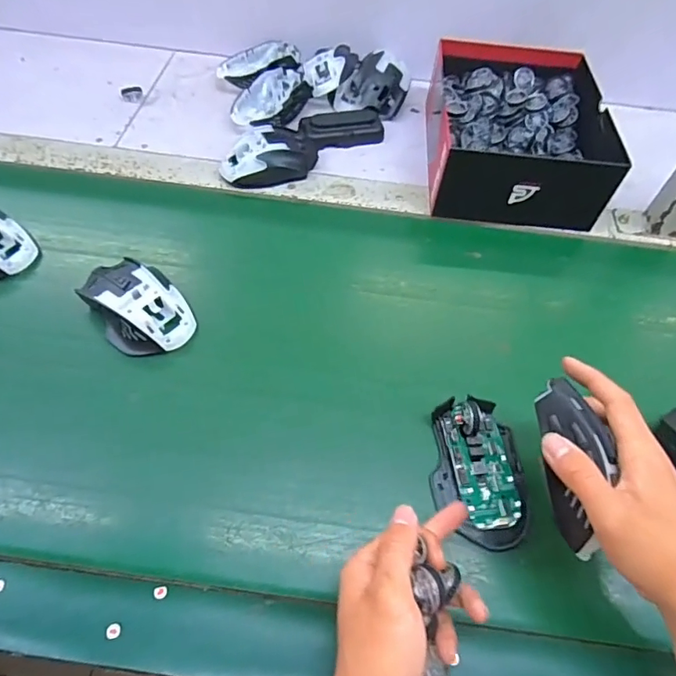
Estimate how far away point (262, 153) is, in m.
0.559
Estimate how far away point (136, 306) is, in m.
0.427
